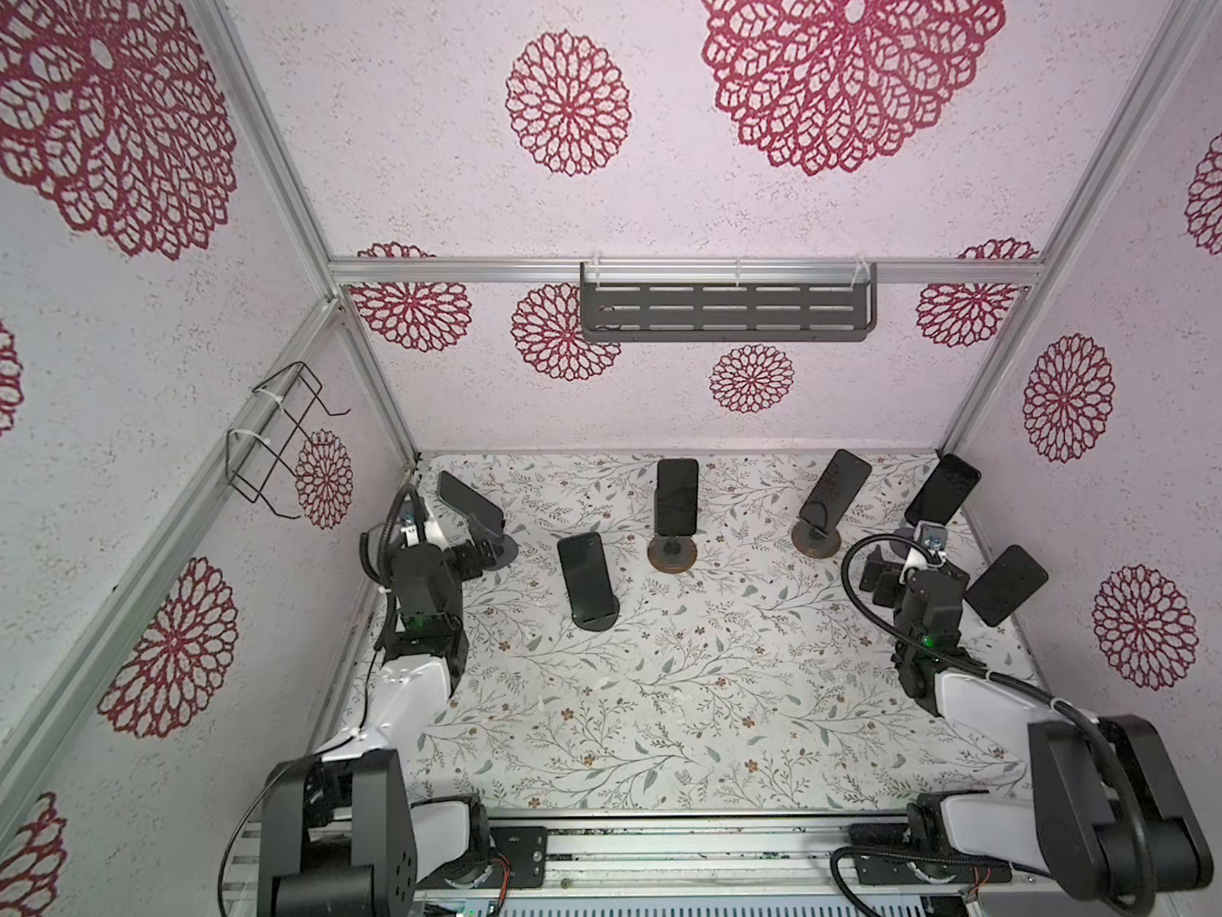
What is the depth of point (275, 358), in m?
0.84
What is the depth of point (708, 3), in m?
0.70
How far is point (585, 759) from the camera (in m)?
0.84
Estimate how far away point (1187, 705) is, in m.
0.73
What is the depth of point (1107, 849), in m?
0.42
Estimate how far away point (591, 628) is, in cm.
96.3
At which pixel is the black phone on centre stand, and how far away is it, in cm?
(675, 506), 99.8 cm
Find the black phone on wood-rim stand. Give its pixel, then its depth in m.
(830, 499), 1.023 m
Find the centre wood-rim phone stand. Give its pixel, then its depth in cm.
(669, 555), 106.3 cm
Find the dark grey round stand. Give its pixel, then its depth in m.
(598, 614), 0.933 m
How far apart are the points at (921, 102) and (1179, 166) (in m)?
0.34
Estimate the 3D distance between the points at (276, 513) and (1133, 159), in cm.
128.4
